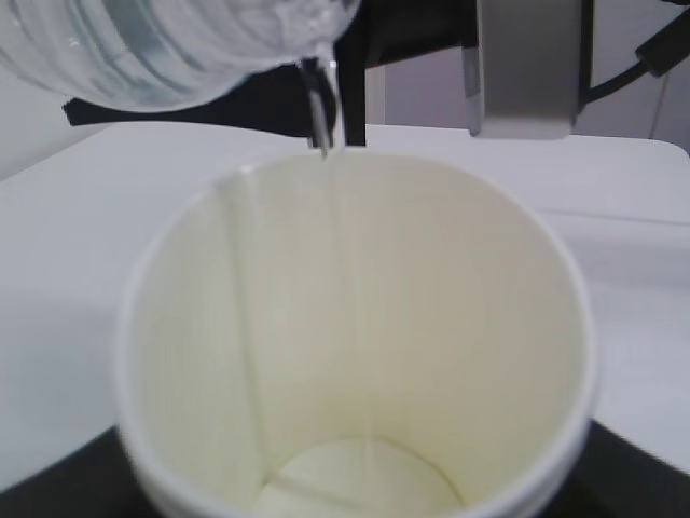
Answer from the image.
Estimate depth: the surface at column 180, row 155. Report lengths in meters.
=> 0.513
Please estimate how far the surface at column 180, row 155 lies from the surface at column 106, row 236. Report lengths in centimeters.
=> 15.6
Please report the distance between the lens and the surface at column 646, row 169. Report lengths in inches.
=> 17.5
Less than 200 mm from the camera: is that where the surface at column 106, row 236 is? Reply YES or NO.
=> NO
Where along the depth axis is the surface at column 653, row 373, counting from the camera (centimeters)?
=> 24.6
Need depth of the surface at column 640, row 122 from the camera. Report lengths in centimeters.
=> 150.4
